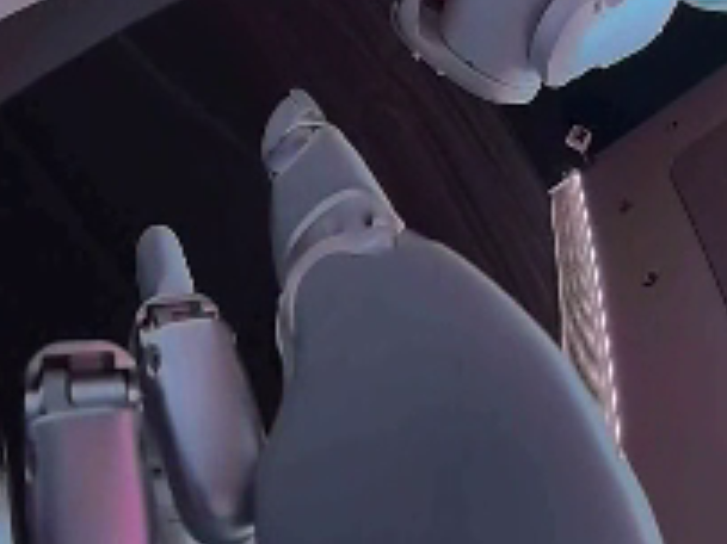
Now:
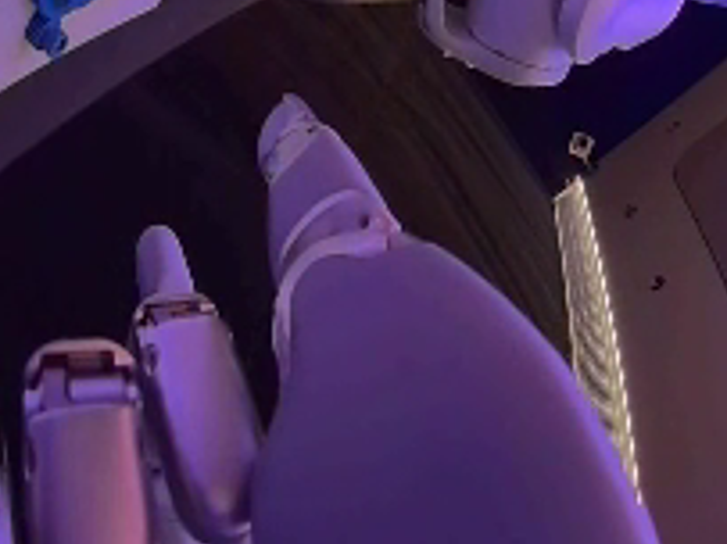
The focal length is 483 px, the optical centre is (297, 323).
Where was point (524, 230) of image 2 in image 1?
[521, 222]
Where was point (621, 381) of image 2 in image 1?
[610, 376]
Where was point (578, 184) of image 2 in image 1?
[574, 177]
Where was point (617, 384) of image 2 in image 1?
[606, 379]
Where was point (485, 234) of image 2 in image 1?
[479, 220]
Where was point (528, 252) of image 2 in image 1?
[524, 244]
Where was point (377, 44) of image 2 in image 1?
[374, 22]
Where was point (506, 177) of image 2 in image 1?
[504, 166]
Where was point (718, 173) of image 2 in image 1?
[715, 175]
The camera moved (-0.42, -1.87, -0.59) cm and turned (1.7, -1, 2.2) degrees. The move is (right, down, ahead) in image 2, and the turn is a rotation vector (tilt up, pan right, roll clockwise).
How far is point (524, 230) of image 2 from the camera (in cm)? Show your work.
In image 1: (521, 222)
Lens distortion: too large to triangulate
Estimated depth ≈ 212.6 cm
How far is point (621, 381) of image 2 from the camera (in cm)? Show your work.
In image 1: (610, 376)
Lens distortion: too large to triangulate
Estimated depth ≈ 161.7 cm
